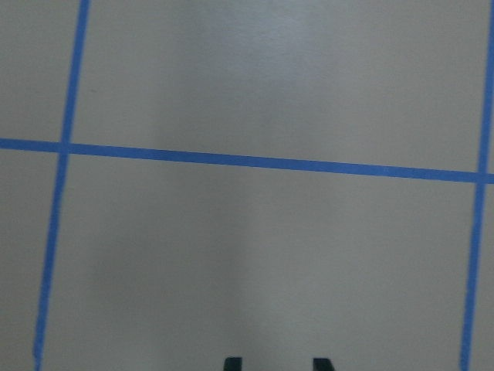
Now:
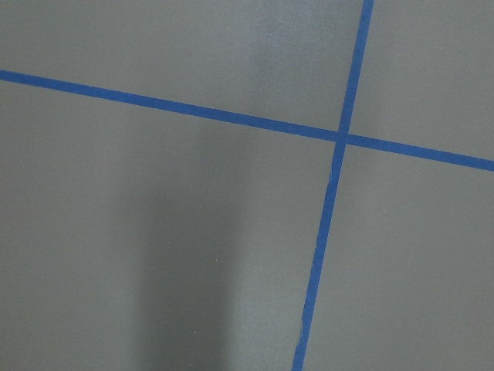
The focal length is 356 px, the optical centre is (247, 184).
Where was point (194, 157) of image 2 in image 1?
[333, 215]
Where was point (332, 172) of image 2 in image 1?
[475, 214]
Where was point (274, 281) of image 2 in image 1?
[430, 333]
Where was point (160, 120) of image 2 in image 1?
[294, 180]
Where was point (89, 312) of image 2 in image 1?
out of view
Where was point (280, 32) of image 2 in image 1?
[405, 77]
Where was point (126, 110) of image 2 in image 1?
[257, 174]
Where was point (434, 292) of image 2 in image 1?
out of view
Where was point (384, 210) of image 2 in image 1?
out of view
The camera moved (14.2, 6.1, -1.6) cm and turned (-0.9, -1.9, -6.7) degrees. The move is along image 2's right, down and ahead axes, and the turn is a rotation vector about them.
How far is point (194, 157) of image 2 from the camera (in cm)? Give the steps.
In image 1: (333, 215)
Lens distortion: small
Without the rotation = (333, 215) rotated by (0.9, 1.9, 6.7) degrees = (342, 220)
Disparity in x = 342 - 194 = 148 px
Pixels from centre = 342 - 247 = 95 px
Depth = (focal length · move right - pixels from centre · move ahead) / disparity = (356 · 14.2 - 95 · (-1.6)) / 148 = (5055.2 - (-152)) / 148 = 5207.2 / 148 = 35.2 cm
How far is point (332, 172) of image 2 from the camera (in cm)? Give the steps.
In image 1: (475, 214)
Lens distortion: small
Without the rotation = (475, 214) rotated by (0.9, 1.9, 6.7) degrees = (487, 237)
Disparity in x = 487 - 332 = 155 px
Pixels from centre = 487 - 247 = 240 px
Depth = (focal length · move right - pixels from centre · move ahead) / disparity = (356 · 14.2 - 240 · (-1.6)) / 155 = (5055.2 - (-384)) / 155 = 5439.2 / 155 = 35.1 cm
